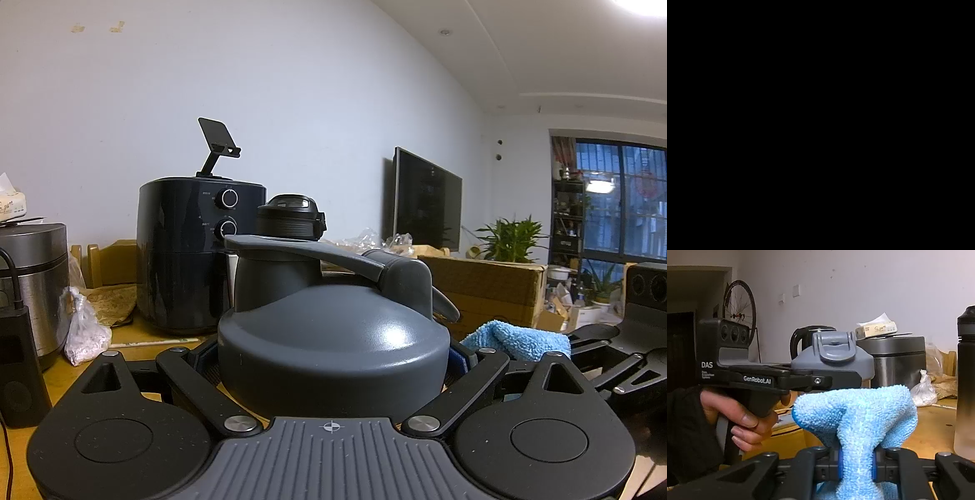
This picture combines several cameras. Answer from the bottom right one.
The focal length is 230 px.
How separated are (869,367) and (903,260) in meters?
1.059

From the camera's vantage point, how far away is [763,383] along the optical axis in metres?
0.190

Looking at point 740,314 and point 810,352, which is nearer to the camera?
point 810,352

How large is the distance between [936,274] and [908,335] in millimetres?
342

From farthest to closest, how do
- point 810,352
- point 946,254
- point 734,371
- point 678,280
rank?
1. point 678,280
2. point 946,254
3. point 810,352
4. point 734,371

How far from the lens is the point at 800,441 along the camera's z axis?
465 mm

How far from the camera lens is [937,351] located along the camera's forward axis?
2.688 ft

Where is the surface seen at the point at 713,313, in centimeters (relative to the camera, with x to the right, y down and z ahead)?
(-162.4, -91.4, 308.9)

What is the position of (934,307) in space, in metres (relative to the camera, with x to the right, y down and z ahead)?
(0.520, -0.326, 0.958)

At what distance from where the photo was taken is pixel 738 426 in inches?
10.29

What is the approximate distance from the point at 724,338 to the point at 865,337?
55.0 centimetres

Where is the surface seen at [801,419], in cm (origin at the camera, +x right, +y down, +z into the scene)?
(-1.0, 2.1, 11.0)

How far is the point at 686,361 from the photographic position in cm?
358.8

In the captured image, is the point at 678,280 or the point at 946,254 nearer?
the point at 946,254

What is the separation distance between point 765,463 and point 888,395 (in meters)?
0.065

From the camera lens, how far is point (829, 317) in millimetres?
1494

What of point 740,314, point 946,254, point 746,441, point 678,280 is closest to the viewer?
point 746,441

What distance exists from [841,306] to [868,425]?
137.8cm

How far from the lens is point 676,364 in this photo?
11.342ft

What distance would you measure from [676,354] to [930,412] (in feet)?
13.421

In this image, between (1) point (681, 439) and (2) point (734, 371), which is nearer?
(2) point (734, 371)

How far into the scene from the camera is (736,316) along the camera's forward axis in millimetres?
2250

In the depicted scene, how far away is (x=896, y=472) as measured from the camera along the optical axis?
0.278 feet
